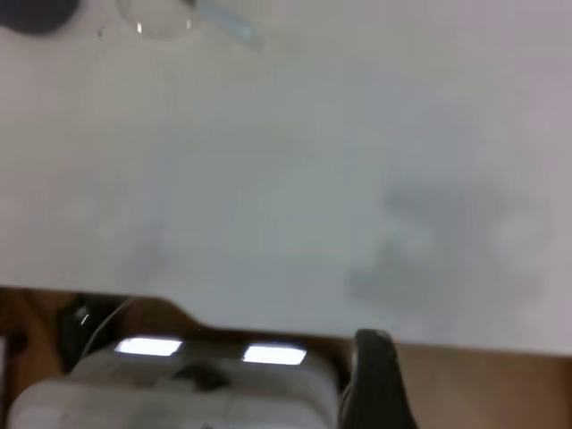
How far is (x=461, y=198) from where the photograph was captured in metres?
0.488

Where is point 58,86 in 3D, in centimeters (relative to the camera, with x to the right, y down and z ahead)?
(-21.3, -12.8, 52.4)

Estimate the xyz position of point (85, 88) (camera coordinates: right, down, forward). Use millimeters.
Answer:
(-186, -125, 521)

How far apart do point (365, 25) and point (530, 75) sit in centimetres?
14.9

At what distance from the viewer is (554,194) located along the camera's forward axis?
1.572 feet

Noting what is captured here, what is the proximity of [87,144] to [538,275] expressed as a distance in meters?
0.432

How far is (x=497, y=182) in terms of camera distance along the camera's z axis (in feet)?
1.588

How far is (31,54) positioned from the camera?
20.67 inches

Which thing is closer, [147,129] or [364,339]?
[364,339]

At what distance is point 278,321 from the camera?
0.512 metres

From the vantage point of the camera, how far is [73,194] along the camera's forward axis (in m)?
0.528

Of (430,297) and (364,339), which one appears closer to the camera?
(364,339)

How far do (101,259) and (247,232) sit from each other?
0.476 ft

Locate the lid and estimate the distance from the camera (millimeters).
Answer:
[156, 18], 509 millimeters

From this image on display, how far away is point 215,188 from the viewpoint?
513mm

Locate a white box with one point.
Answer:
(170, 384)

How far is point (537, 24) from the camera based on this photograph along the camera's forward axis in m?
0.471

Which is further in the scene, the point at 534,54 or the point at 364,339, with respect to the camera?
the point at 534,54

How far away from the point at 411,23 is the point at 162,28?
227 millimetres
